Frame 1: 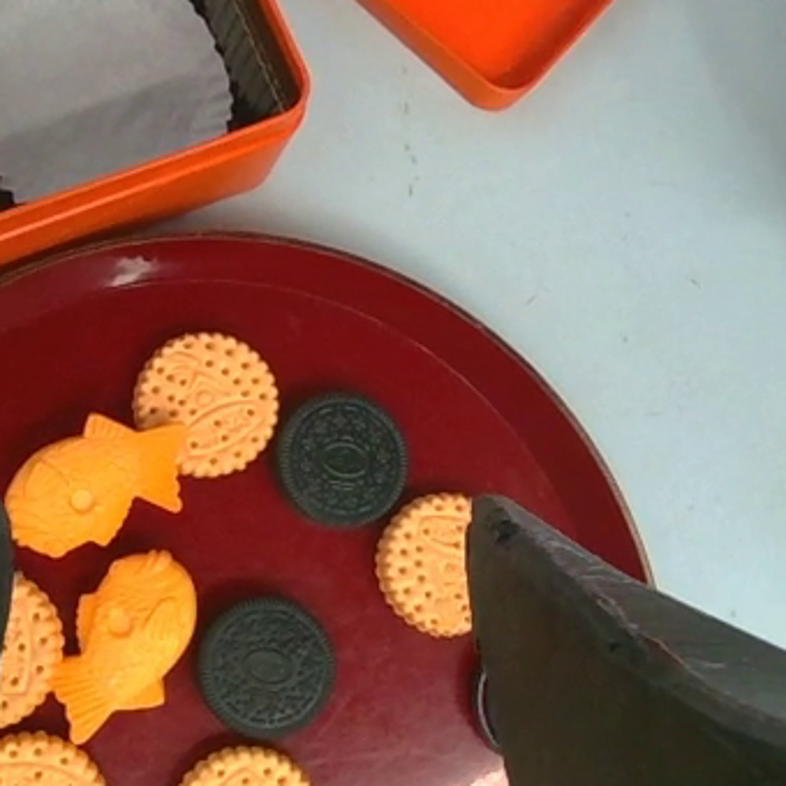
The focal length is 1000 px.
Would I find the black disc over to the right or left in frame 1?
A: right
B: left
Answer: B
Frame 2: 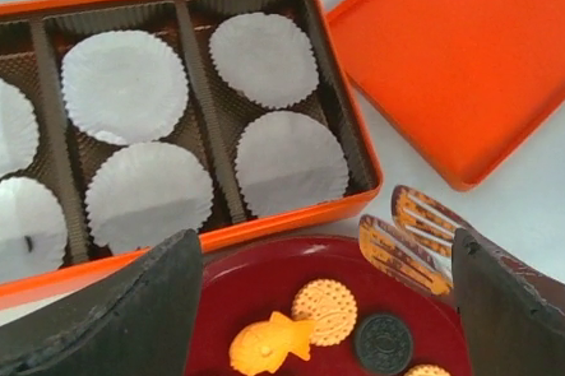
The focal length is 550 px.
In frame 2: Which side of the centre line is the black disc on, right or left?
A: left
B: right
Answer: B
